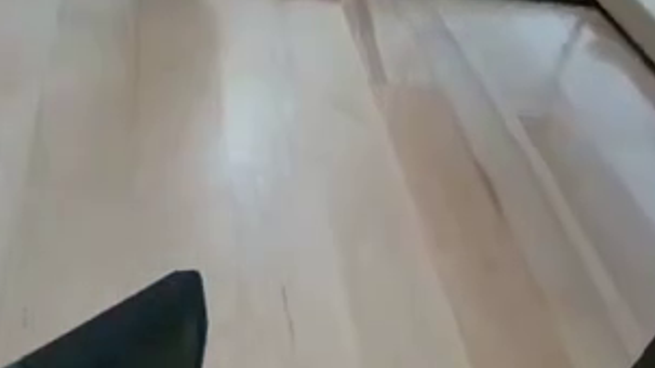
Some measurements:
the point at (649, 319) depth from viewpoint:
33 cm
the point at (27, 187) observed depth:
32 cm
range to the point at (400, 79):
45 cm
the point at (282, 111) depth:
40 cm
larger camera distance the point at (442, 282) or the point at (366, 161):
The point at (366, 161)
distance from camera to the point at (1, 22):
42 cm
